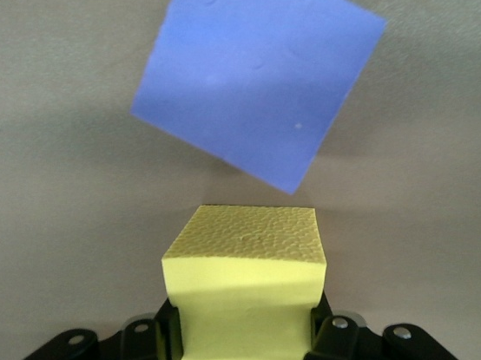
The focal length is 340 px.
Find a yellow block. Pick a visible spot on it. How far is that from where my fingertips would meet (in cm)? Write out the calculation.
Where the fingertips would meet: pixel (249, 292), depth ≈ 16.4 cm
Yellow block: pixel (245, 266), depth ≈ 11.4 cm
Ahead = object depth − fingertip depth = 11.4 − 16.4 = -5.0 cm
Right of the fingertips ≈ 0.2 cm
Down from the fingertips ≈ -2.7 cm
Total distance = √(ahead² + right² + down²) = √((-5.0)² + 0.2² + (-2.7)²) = 5.7 cm
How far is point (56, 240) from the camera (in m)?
0.19
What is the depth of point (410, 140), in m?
0.16
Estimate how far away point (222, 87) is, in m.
0.10
